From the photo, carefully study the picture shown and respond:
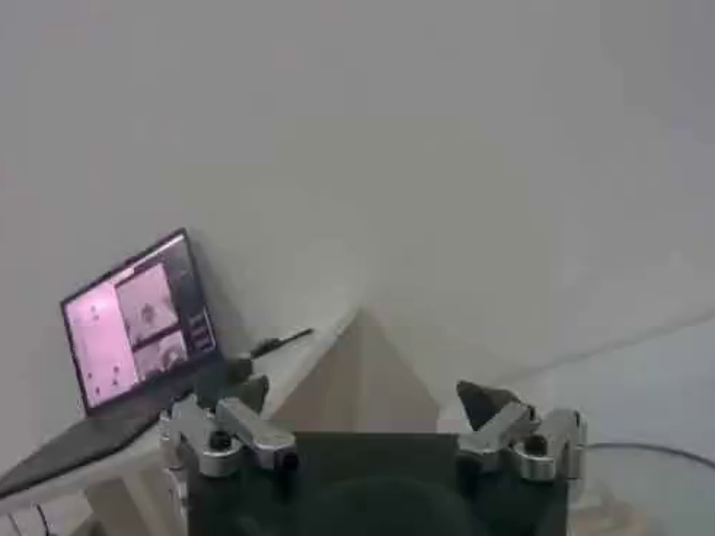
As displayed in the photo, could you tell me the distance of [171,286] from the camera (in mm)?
834

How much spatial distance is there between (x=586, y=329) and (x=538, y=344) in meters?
0.067

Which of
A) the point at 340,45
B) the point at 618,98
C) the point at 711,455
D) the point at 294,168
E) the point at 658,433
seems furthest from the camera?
the point at 294,168

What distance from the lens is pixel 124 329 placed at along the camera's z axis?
0.880 meters

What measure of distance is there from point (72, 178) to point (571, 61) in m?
0.858

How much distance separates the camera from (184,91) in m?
0.769

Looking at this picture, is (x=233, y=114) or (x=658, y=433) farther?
(x=233, y=114)

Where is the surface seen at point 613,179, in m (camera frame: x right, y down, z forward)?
(0.327, -0.113, 0.623)

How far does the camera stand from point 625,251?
64.0 cm

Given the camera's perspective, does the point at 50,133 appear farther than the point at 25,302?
No

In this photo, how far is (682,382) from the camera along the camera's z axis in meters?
0.535

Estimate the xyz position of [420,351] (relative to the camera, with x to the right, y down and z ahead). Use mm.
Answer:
(99, 133, 768)

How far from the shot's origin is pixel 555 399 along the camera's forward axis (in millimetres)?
625

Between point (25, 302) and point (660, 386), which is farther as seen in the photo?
point (25, 302)

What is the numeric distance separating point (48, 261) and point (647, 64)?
107.2 centimetres

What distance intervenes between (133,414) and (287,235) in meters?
0.355

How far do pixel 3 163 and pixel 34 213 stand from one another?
11.3 centimetres

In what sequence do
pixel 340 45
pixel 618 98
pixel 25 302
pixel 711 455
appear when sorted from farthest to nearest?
pixel 25 302 > pixel 340 45 > pixel 618 98 > pixel 711 455

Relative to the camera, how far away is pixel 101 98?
32.33 inches

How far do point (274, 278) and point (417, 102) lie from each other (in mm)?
363

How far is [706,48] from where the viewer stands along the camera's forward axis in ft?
1.837

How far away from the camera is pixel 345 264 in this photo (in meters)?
0.764

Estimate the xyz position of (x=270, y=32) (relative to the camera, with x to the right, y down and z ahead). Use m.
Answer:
(-0.130, -0.348, 0.704)
